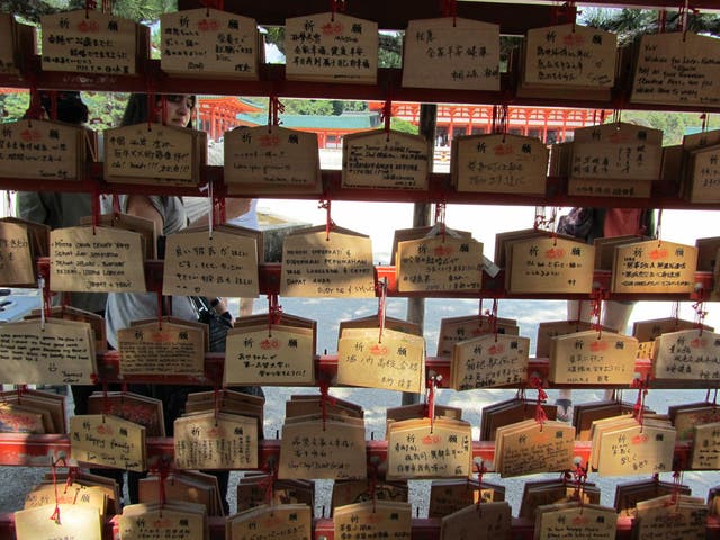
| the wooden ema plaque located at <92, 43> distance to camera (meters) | 1.30 |
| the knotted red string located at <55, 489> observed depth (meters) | 1.49 |
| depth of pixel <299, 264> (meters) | 1.36 |
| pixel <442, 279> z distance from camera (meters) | 1.38 |
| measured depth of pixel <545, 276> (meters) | 1.40 |
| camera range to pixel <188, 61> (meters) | 1.30 |
